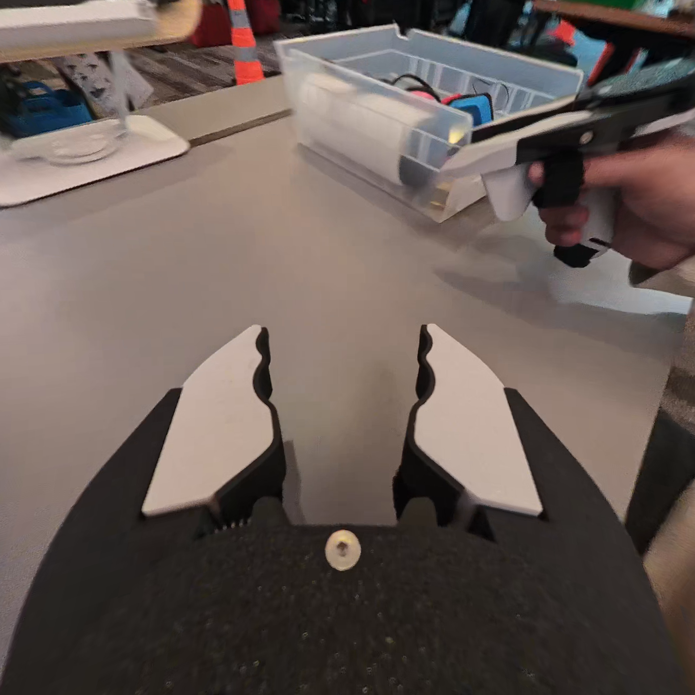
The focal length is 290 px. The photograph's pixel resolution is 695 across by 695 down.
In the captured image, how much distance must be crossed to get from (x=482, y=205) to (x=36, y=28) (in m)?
0.441

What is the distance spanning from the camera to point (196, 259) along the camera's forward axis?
278 mm

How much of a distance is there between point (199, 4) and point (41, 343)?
387mm

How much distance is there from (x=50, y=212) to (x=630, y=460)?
554 mm

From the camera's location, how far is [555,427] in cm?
19.5

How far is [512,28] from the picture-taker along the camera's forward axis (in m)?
1.445

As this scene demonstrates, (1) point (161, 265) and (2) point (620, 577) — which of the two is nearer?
(2) point (620, 577)

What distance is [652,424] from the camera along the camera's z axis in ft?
0.650

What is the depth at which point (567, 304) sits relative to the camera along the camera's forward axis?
25.9cm

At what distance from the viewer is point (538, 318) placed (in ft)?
0.816

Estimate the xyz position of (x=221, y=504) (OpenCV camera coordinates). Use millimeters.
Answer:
(-26, 33, 61)

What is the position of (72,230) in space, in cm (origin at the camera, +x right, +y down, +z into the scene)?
(-27.9, -11.9, 29.6)

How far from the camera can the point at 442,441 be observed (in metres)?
0.072

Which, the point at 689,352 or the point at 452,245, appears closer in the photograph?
the point at 452,245

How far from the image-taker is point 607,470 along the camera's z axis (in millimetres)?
180

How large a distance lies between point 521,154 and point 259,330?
8.26 inches

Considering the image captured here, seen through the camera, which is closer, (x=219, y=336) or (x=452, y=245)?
(x=219, y=336)

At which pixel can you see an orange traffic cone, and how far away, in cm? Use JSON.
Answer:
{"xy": [243, 41], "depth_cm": 143.1}
